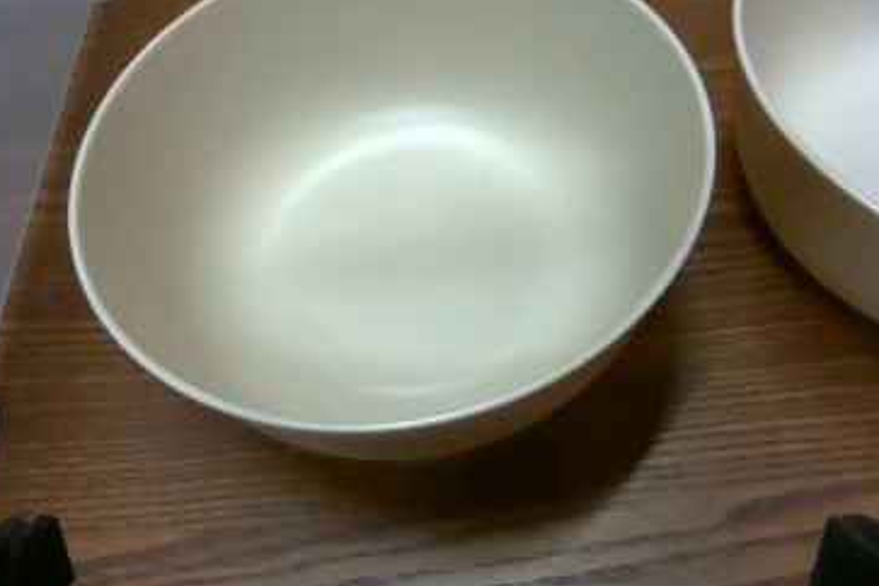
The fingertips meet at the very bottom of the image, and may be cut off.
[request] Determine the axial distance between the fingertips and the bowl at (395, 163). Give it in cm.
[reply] Estimated 19.6 cm.
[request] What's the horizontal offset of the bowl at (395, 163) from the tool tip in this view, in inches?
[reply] That's 0.5 in to the left.
